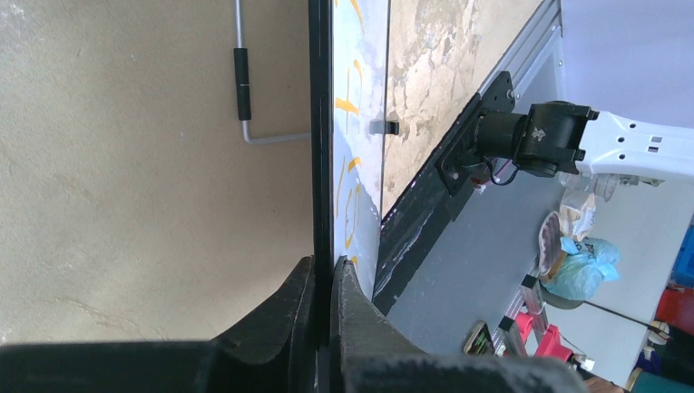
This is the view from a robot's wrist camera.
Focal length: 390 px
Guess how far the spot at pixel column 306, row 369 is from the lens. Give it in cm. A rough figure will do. About 9cm from the camera.
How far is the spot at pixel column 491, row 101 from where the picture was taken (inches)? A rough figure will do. 23in from the camera.
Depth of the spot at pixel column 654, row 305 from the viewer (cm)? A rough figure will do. Approximately 218cm.
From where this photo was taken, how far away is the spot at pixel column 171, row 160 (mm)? It's roughly 280mm from the lens.
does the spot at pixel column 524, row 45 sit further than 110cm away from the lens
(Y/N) N
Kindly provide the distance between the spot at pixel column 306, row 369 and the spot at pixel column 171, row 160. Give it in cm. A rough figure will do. They're about 24cm apart.
